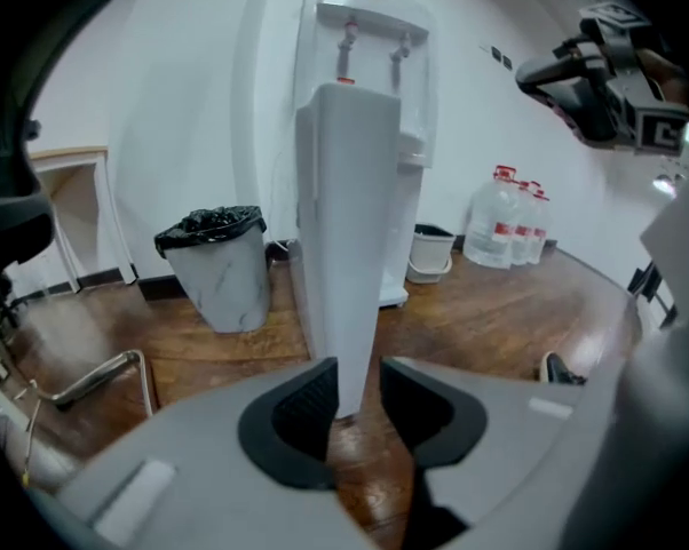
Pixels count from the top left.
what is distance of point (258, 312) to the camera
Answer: From the lens, point (258, 312) is about 41.8 centimetres away.
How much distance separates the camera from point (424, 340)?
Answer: Seen from the camera, point (424, 340) lies at a depth of 39.9 centimetres.
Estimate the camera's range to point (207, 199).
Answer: Measured from the camera, point (207, 199) is 40.3 centimetres away.
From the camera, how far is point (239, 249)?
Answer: Point (239, 249) is at a depth of 31.3 centimetres.
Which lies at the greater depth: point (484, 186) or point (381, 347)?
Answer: Out of point (484, 186) and point (381, 347), the one further from the camera is point (484, 186).
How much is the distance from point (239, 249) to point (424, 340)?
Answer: The distance of point (239, 249) from point (424, 340) is about 47.5 centimetres.
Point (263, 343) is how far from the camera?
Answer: From the lens, point (263, 343) is about 39.5 centimetres away.
